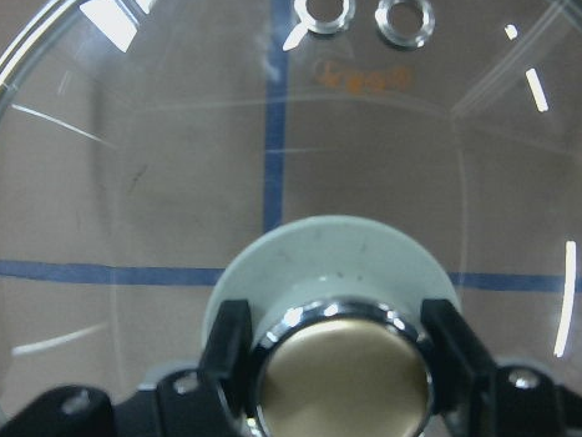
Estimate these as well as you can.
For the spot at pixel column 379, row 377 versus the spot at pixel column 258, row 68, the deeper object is the spot at pixel column 258, row 68.
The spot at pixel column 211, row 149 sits 296 mm from the camera.
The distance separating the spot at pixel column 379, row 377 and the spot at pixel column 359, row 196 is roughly 193 mm.
